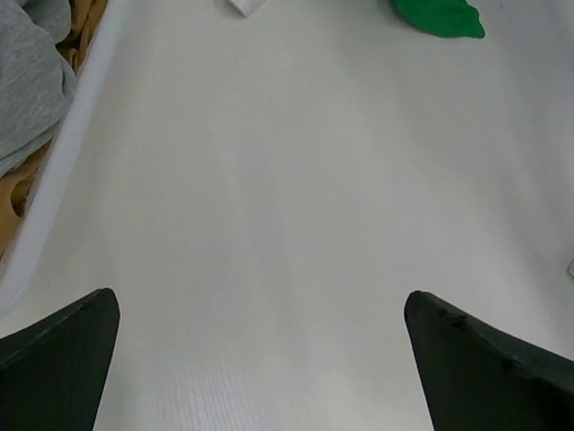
1. What's the depth to point (x=287, y=86)? Measure in cm.
Roughly 50.3cm.
2. What's the 3D distance point (x=384, y=115) to point (x=545, y=203)? Measure in cm.
Roughly 22.4cm.
3. how far between point (x=219, y=302) and point (x=287, y=86)
Measure in cm.
Roughly 23.1cm.
4. Tell me the distance from the viewpoint to point (x=545, y=203). Measure in cm.
Roughly 58.7cm.
5. Estimate the true distance between point (x=502, y=121) and point (x=32, y=186). Measure in cm.
Roughly 52.9cm.
6. Which sits further from the lens, point (x=384, y=115) or point (x=32, y=186)?
Point (x=384, y=115).
7. Judge whether point (x=219, y=302) lies more than 20cm away from the camera.
Yep.
